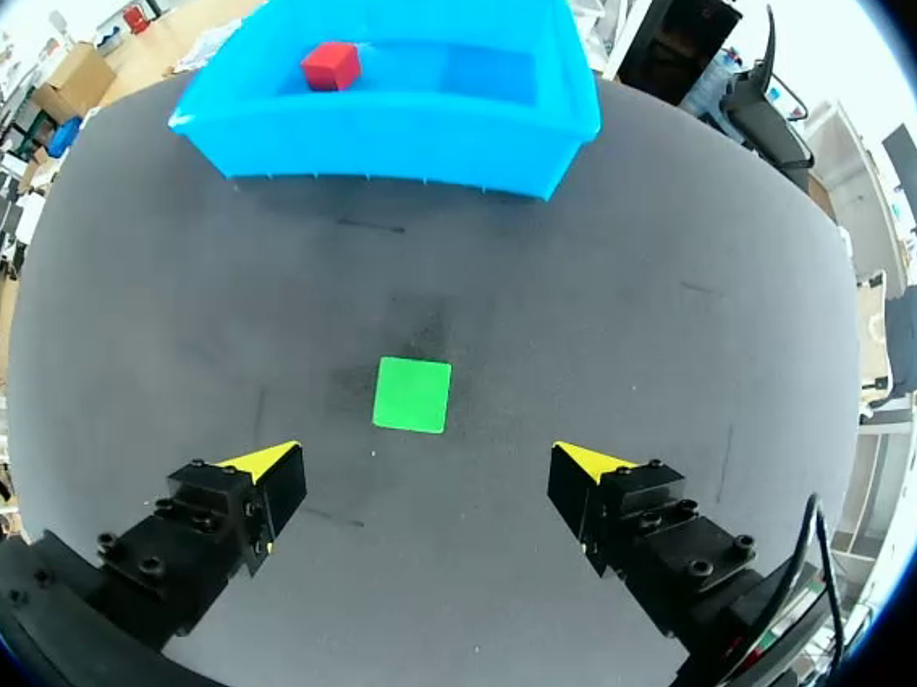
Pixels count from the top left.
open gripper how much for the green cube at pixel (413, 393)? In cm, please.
The green cube at pixel (413, 393): about 2.9 centimeters.
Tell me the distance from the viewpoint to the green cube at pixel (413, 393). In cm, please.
The camera is 13.4 centimeters from the green cube at pixel (413, 393).
